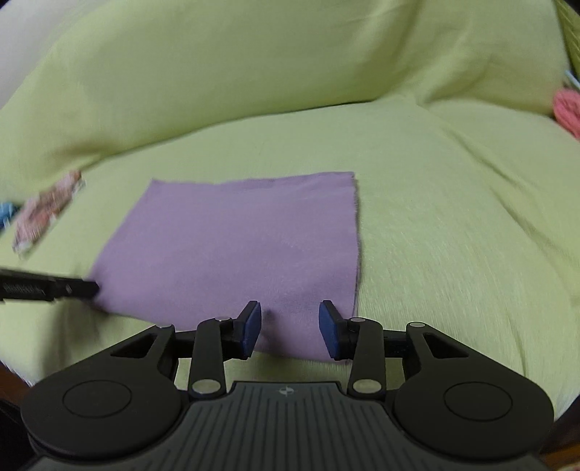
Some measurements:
[request] How far does the folded cloth at (232,246) sit from the back cushion at (254,65)?
A. 786 mm
B. 432 mm
[reply] B. 432 mm
[request] I'd like the distance from the camera to the folded cloth at (232,246).
A. 207 mm
B. 71 mm
C. 121 mm
D. 41 mm
[reply] A. 207 mm
[request] Could you check if the light-green sofa cover at (453,236) is closer to the camera than 390 mm?
A. Yes
B. No
[reply] A. Yes
[request] what depth is the back cushion at (254,65) at
A. 966 mm
B. 206 mm
C. 446 mm
[reply] C. 446 mm
[request] How much distance lies between the surface at (416,272) and the surface at (486,353), point to point?
A. 81 mm
B. 148 mm
[reply] A. 81 mm
[request] Where along the depth axis is the surface at (262,192), counting from the camera?
A. 253 mm
B. 109 mm
C. 71 mm
D. 166 mm
[reply] A. 253 mm
[request] camera to the surface at (486,353) distance pls
A. 272 mm
B. 560 mm
C. 132 mm
D. 64 mm
[reply] C. 132 mm
[request] How far away from the viewer does the surface at (517,251) sit?
A. 274 mm
B. 118 mm
C. 180 mm
[reply] C. 180 mm
